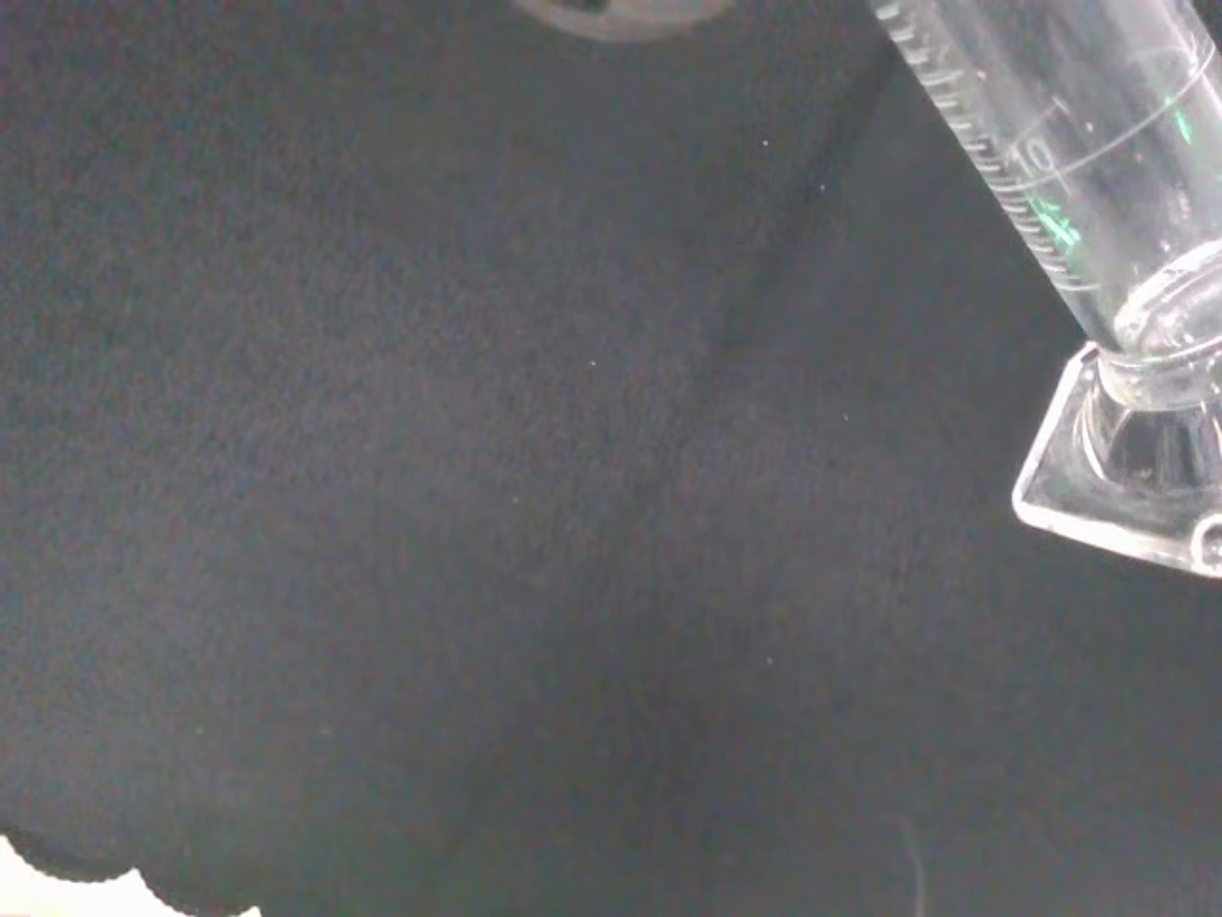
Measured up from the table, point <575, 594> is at 0 in.
